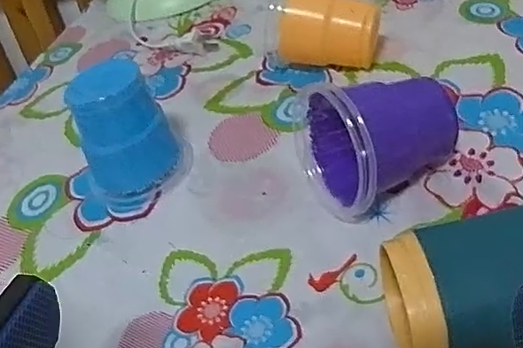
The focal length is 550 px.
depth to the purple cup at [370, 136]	276 millimeters
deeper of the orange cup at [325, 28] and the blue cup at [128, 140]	the orange cup
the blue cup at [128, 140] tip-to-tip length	91 millimeters
